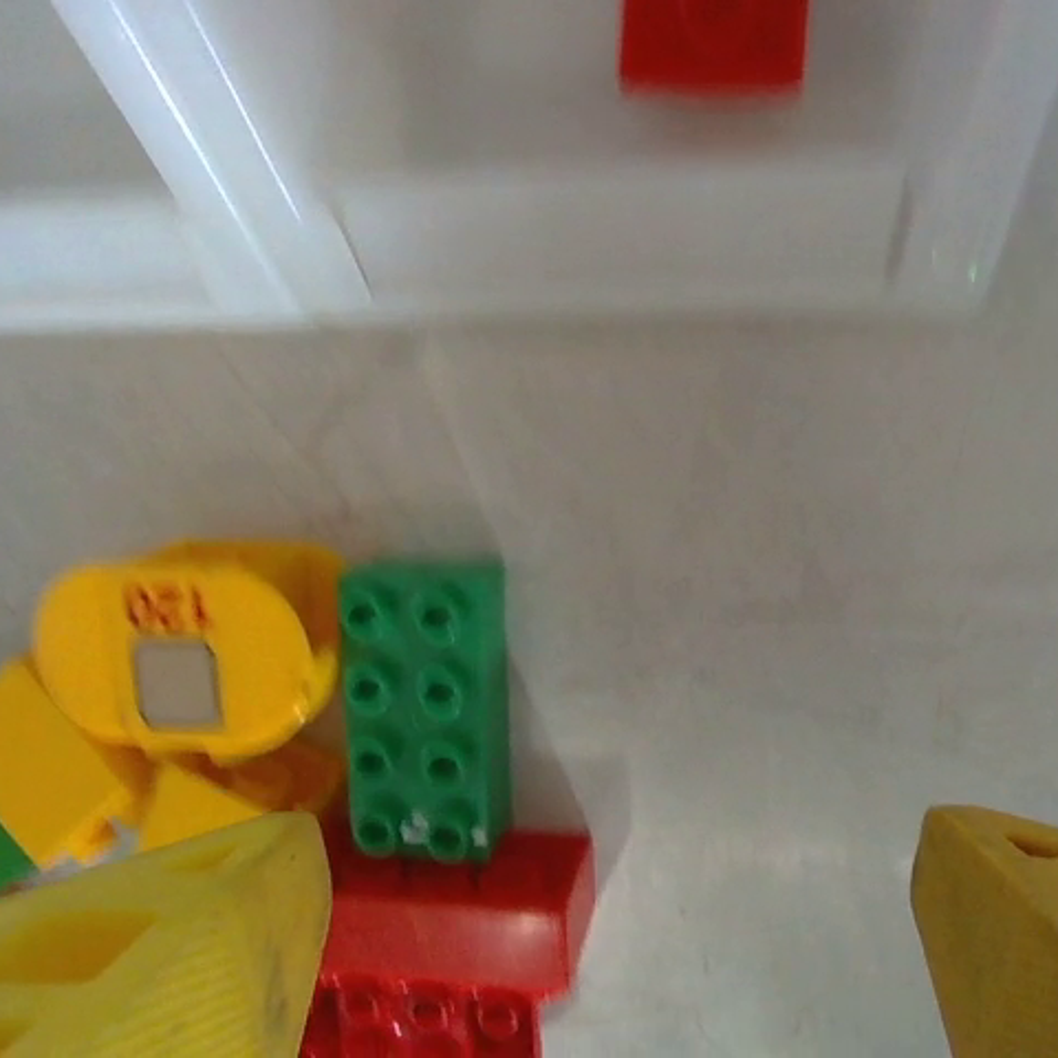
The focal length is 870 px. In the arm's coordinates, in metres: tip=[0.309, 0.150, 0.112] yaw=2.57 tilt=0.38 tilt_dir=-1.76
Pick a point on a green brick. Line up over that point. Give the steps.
Green brick: at (422, 622)
Where the gripper would land: (683, 643)
Error right in the picture ≈ -0.052 m
Error up in the picture ≈ 0.008 m
Picture right, in the arm's axes = (cos(yaw), sin(yaw)) = (cos(2.57), sin(2.57)) = (-0.841, 0.541)
Picture up, in the arm's axes = (-sin(yaw), cos(yaw)) = (-0.541, -0.841)
Move = error right × picture right + error up × picture up = -0.052 × (-0.841, 0.541) + 0.008 × (-0.541, -0.841) = (0.039, -0.035) m
Target = tip + move = (0.309, 0.150) + (0.039, -0.035) = (0.348, 0.115) m
Distance to move = √(0.039² + (-0.035)²) = 0.052 m
Lined up before the move (within 0.02 m)? 0.052 ≥ 0.02, so no
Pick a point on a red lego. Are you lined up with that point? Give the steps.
Red lego: at (710, 49)
Where the gripper would land: (683, 643)
Error right in the picture ≈ 0.007 m
Error up in the picture ≈ 0.111 m
Picture right, in the arm's axes = (cos(yaw), sin(yaw)) = (cos(2.57), sin(2.57)) = (-0.841, 0.541)
Picture up, in the arm's axes = (-sin(yaw), cos(yaw)) = (-0.541, -0.841)
Move = error right × picture right + error up × picture up = 0.007 × (-0.841, 0.541) + 0.111 × (-0.541, -0.841) = (-0.066, -0.090) m
Target = tip + move = (0.309, 0.150) + (-0.066, -0.090) = (0.243, 0.060) m
Distance to move = √((-0.066)² + (-0.090)²) = 0.112 m
Lined up (within 0.02 m)? 0.112 ≥ 0.02, so no
